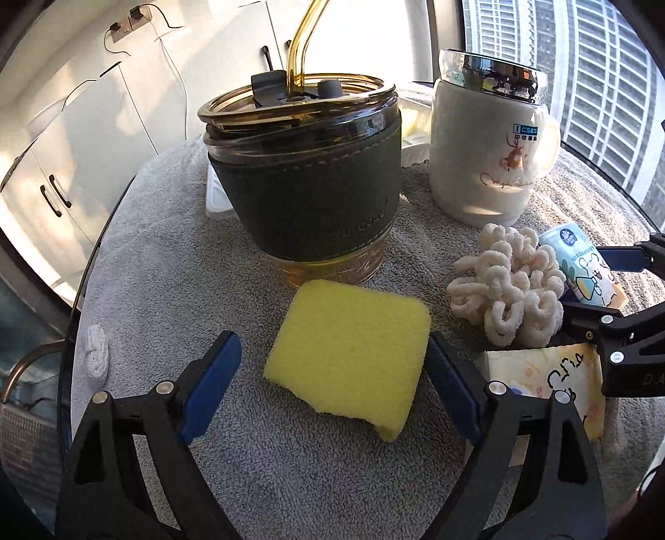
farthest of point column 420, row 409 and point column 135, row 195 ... point column 135, row 195
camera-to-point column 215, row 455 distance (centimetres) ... 9.7
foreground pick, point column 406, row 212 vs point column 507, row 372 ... point column 507, row 372
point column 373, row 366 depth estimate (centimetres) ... 9.7
